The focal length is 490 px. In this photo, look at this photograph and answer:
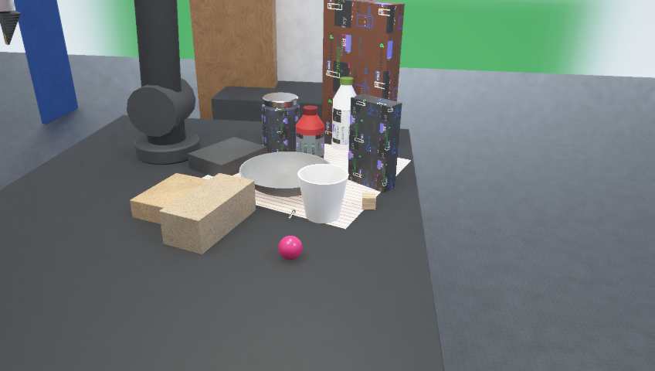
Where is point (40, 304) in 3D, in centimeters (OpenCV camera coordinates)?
(-37.1, 15.3, 63.8)

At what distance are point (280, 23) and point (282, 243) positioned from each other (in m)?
1.92

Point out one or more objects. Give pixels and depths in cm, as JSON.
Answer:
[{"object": "box", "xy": [224, 156], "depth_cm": 102.1}, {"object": "ball", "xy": [290, 247], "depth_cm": 72.1}, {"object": "bowl", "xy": [278, 171], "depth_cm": 101.5}, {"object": "bottle", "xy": [310, 133], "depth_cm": 102.0}]

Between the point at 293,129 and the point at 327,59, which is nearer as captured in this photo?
the point at 293,129

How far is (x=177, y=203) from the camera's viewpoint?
771mm

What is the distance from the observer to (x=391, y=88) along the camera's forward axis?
1103 mm

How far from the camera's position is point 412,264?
73.6 centimetres

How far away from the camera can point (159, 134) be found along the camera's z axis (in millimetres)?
1041

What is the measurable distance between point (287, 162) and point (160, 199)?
286mm

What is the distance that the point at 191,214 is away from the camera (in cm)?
74.0

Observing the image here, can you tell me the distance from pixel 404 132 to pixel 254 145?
418 mm

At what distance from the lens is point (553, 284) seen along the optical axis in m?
1.81

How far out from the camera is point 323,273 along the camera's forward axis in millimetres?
712

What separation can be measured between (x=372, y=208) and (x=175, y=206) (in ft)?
1.12

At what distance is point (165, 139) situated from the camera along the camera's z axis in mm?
1067

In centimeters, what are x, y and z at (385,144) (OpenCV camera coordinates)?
(10.7, -7.5, 91.5)

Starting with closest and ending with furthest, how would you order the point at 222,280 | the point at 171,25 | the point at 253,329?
the point at 253,329 → the point at 222,280 → the point at 171,25

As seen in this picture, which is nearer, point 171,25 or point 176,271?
point 176,271
